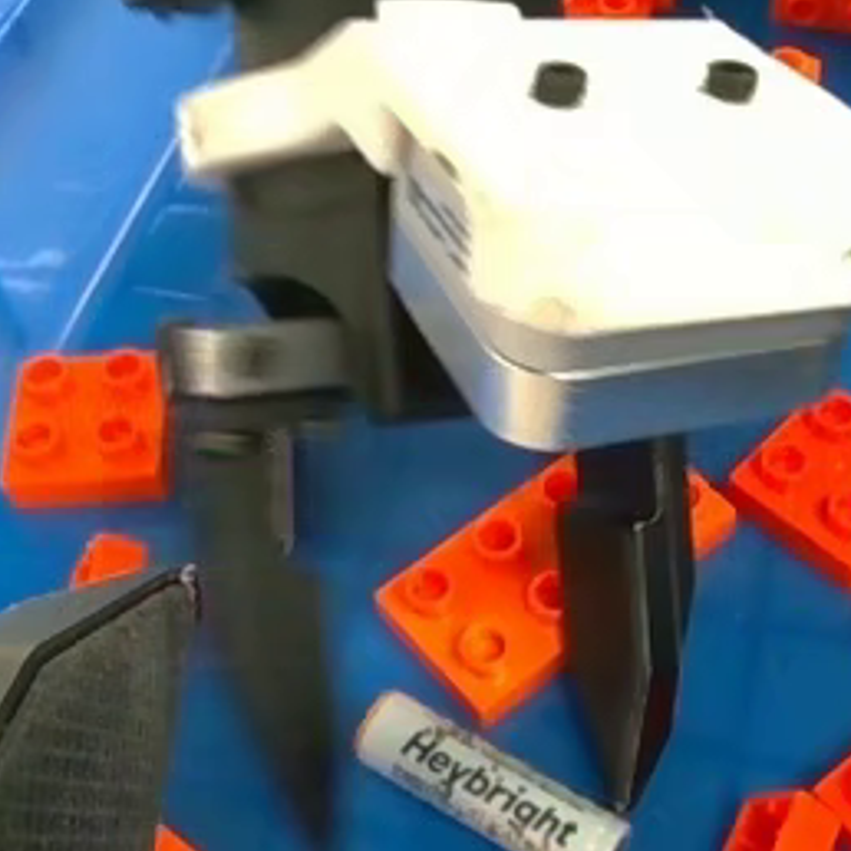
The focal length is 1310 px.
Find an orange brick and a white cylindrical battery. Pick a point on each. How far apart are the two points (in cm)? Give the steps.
Orange brick: at (87, 410), depth ≈ 25.0 cm
White cylindrical battery: at (565, 836), depth ≈ 20.1 cm
Gap across the image ≈ 11.4 cm
Depth gap = 25.0 − 20.1 = 4.9 cm
Straight-line distance = √(gap across the image² + depth gap²) = √(11.4² + 4.9²) = 12.4 cm
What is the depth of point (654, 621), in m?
0.198
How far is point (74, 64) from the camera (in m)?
0.261
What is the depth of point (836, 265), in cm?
11.6
